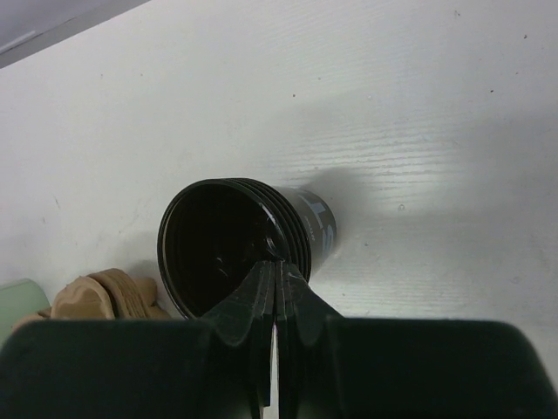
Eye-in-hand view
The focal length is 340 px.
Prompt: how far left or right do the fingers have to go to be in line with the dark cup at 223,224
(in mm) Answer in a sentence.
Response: The side offset from the fingertips to the dark cup at 223,224 works out to 30 mm to the left.

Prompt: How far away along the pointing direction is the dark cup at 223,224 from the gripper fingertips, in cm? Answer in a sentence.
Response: The axial distance from the jaws to the dark cup at 223,224 is 4.9 cm.

